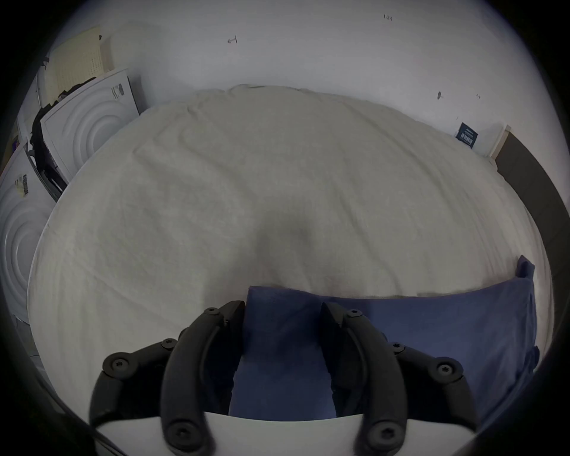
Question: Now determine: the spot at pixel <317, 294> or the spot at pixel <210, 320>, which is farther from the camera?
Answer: The spot at pixel <317, 294>, it's more distant.

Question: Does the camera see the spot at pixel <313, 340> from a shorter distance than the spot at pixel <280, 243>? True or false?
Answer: True.

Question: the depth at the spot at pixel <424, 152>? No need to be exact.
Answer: It's about 26 centimetres away.

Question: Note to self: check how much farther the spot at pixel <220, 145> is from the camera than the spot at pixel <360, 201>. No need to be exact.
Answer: Approximately 6 centimetres.

